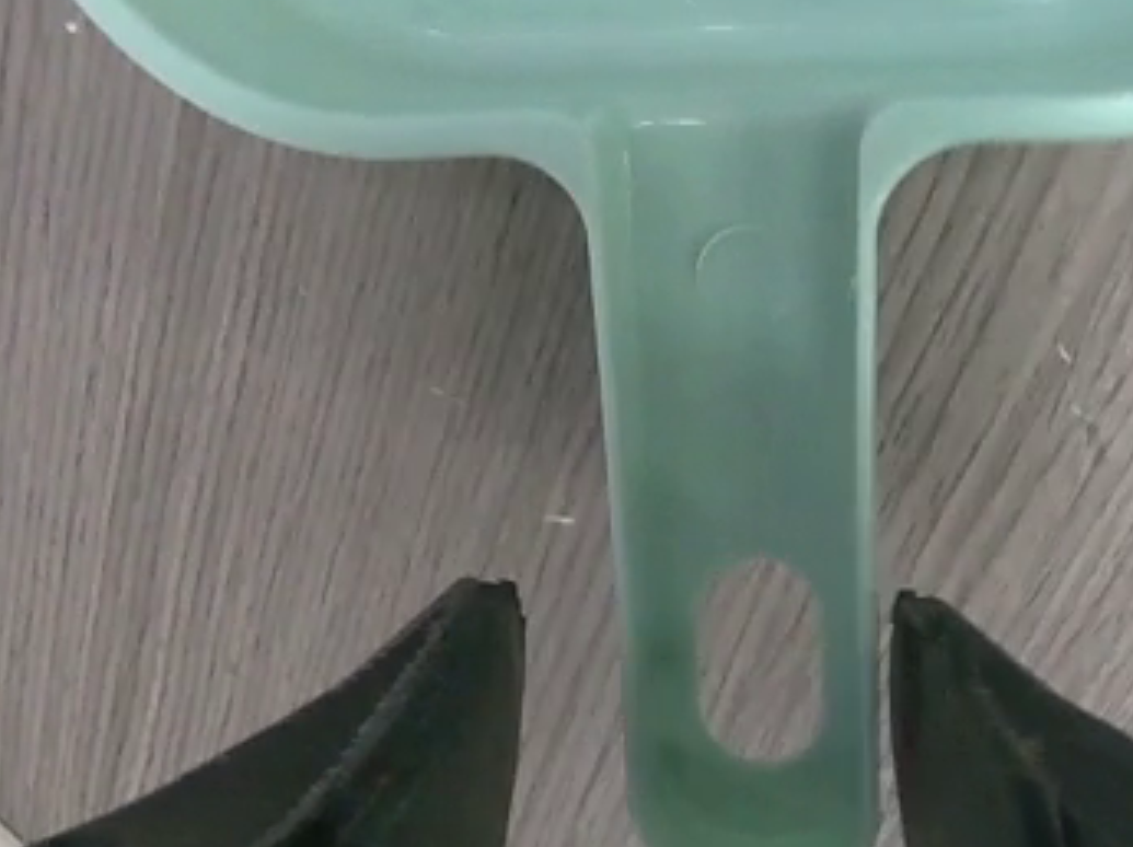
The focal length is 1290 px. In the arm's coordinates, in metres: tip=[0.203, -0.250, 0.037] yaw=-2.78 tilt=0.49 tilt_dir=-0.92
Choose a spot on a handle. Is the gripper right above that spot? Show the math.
Handle: pixel (727, 224)
Spot straight below the gripper: (706, 618)
Gap right in the image ~ 0.004 m
Gap up in the image ~ 0.049 m
Image right, in the arm's axes = (cos(yaw), sin(yaw)) = (cos(-2.78), sin(-2.78)) = (-0.935, -0.354)
Image up, in the arm's axes = (-sin(yaw), cos(yaw)) = (0.354, -0.935)
Move = gap right * image right + gap up * image up = 0.004 * (-0.935, -0.354) + 0.049 * (0.354, -0.935) = (0.014, -0.047) m
Target = tip + move = (0.203, -0.250) + (0.014, -0.047) = (0.217, -0.297) m
Length of the move = sqrt(0.014**2 + (-0.047)**2) = 0.049 m
Lined up (within 0.02 m)? 0.049 >= 0.02, so no
